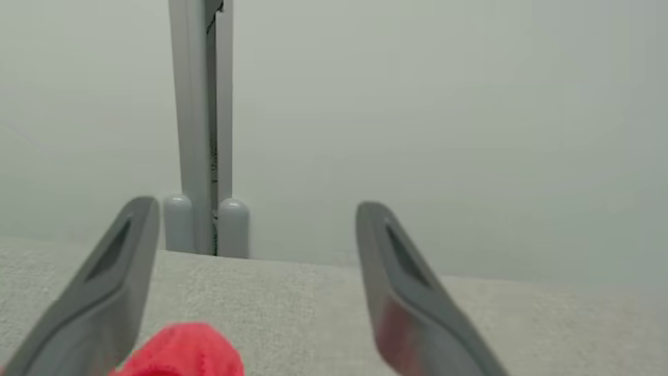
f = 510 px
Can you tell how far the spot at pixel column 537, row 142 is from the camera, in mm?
It's roughly 565 mm from the lens.

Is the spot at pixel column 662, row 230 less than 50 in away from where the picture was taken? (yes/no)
yes

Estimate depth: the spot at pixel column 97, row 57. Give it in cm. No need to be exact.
Roughly 53 cm.

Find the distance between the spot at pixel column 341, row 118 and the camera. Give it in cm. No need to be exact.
About 56 cm from the camera.

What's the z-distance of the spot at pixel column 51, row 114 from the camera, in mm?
It's 557 mm away.

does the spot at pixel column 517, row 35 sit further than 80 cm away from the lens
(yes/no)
no

